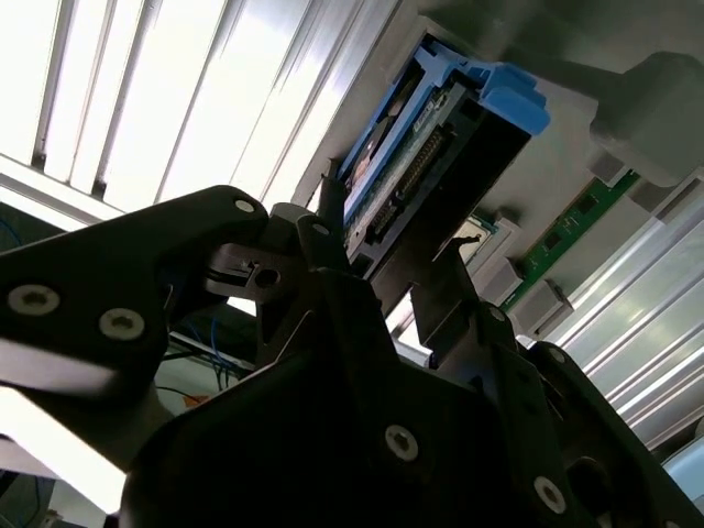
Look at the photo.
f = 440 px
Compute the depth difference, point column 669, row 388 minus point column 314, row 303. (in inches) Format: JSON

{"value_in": 10.8}

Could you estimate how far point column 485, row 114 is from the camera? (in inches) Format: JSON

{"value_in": 4.3}

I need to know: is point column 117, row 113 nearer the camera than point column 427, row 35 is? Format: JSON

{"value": false}

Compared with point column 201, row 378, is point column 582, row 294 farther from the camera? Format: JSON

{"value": false}

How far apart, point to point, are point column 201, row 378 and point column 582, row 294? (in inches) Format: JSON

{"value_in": 49.0}

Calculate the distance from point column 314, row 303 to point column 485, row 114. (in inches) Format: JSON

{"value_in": 2.5}

